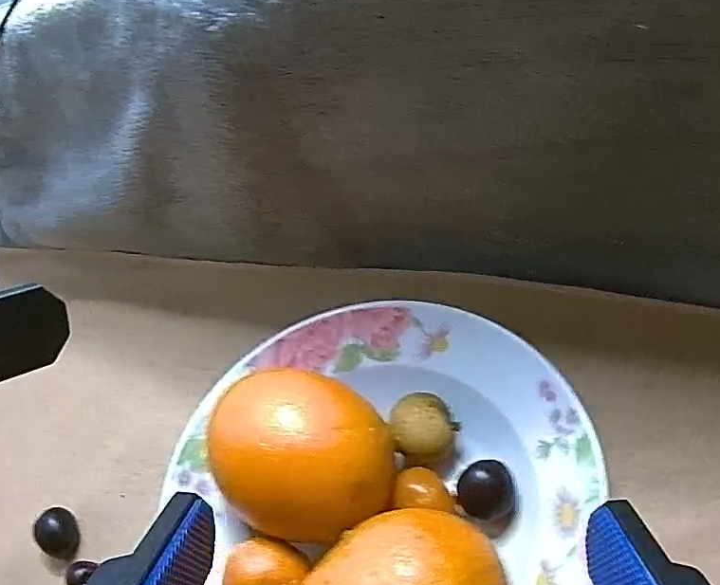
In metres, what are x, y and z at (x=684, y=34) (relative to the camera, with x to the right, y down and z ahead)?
(0.089, -0.075, 0.134)

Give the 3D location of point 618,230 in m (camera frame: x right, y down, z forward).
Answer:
(0.098, -0.025, 0.207)

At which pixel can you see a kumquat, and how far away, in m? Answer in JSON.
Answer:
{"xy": [423, 490], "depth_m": 0.207}

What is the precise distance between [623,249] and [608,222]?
1.7cm

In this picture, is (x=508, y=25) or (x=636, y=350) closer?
(x=508, y=25)

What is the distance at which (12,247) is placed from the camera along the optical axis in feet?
1.373

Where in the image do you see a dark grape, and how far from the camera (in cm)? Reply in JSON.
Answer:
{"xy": [485, 488], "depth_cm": 20.0}

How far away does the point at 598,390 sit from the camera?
22.4 centimetres

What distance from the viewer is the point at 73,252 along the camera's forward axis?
1.331 ft

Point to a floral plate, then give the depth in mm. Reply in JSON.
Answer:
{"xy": [568, 417], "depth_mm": 201}

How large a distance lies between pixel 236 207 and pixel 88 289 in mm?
182

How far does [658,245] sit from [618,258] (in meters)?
0.019

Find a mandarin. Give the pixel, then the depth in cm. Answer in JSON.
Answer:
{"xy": [265, 583], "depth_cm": 19.0}

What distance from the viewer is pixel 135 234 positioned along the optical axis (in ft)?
1.008

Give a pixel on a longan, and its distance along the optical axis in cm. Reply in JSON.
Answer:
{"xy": [423, 422], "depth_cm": 22.0}

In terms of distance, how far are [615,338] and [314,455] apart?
0.135m

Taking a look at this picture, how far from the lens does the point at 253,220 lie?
265mm

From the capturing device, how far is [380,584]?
0.147m

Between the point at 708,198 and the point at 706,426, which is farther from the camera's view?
the point at 706,426

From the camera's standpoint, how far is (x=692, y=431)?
7.93 inches

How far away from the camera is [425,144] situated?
206 mm

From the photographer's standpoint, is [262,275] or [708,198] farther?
[262,275]
